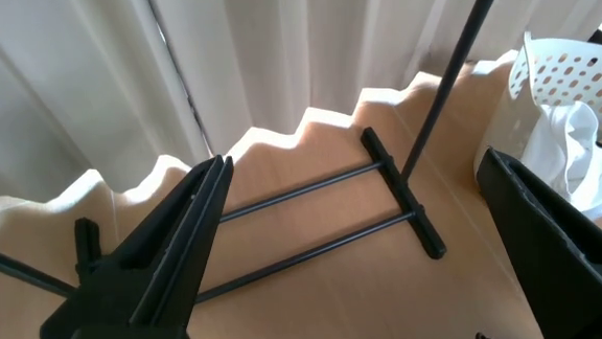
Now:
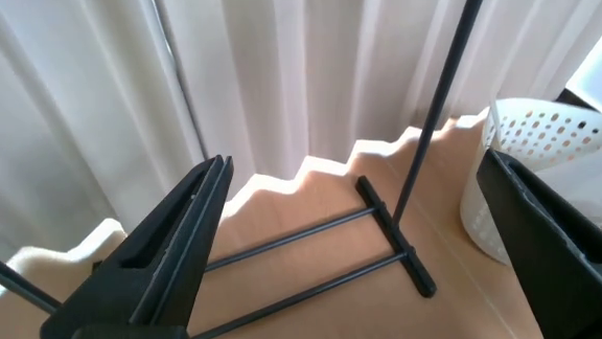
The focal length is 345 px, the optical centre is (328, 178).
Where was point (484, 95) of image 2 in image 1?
[505, 38]
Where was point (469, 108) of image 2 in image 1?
[488, 52]
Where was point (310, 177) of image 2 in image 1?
[311, 129]
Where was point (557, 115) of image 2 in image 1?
[595, 60]
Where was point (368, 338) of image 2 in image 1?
[371, 301]
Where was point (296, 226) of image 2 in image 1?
[295, 182]
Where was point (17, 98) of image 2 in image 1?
out of view
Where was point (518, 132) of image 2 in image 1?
[547, 79]
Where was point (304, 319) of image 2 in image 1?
[304, 281]
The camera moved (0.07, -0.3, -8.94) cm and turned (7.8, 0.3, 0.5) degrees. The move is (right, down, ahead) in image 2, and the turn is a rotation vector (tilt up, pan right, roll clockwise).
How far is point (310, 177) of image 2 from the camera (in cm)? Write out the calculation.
Same point in image 1: (311, 129)
Lens distortion: small
Corrected for the turn = (311, 129) rotated by (-7.8, -0.3, -0.5) degrees = (309, 176)
Parallax in x = 309 - 310 = -1 px, too small to triangulate
Depth by eye ~ 113.2 cm
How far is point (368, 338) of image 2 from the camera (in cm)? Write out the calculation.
Same point in image 1: (371, 301)
Lens distortion: small
Corrected for the turn = (371, 301) rotated by (-7.8, -0.3, -0.5) degrees = (373, 356)
Parallax in y = 356 - 338 = 18 px
Pixels from centre = 356 - 178 = 178 px
Depth = (focal length * move down - pixels from centre * move ahead) / parallax = (345 * (-0.3) - 178 * (-8.94)) / 18 = (-103.5 - (-1591.32)) / 18 = 1487.82 / 18 = 82.7 cm
